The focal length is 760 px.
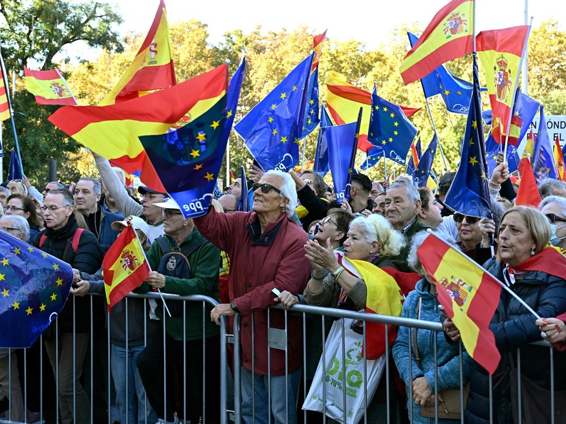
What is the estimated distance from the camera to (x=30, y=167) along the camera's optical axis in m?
25.6

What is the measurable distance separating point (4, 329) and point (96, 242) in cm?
102

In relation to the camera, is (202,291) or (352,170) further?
(352,170)

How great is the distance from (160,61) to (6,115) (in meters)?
4.31

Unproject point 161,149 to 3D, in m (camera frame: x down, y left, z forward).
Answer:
(-0.40, 0.78, 4.91)

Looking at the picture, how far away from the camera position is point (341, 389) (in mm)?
4834

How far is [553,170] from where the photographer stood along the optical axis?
10933 millimetres

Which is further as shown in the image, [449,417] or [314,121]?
[314,121]

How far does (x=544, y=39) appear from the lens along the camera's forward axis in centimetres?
4194

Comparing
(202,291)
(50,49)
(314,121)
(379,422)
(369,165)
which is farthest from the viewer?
(50,49)

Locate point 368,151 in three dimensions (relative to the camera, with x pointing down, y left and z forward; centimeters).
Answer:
(-92, -130, 1169)

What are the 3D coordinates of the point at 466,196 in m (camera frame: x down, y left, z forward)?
(-0.11, -1.26, 5.29)

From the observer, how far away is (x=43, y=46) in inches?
1037

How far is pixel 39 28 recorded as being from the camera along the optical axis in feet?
86.0

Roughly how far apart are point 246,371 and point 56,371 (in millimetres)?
1796

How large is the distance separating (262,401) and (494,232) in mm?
1953

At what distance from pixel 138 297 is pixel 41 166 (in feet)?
71.4

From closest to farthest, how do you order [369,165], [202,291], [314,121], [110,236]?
[202,291], [110,236], [314,121], [369,165]

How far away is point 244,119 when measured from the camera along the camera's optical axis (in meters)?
7.37

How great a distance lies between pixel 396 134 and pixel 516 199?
4.15 m

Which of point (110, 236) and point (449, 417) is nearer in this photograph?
point (449, 417)

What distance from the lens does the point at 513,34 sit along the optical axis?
22.2 feet

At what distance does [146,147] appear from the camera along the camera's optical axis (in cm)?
491
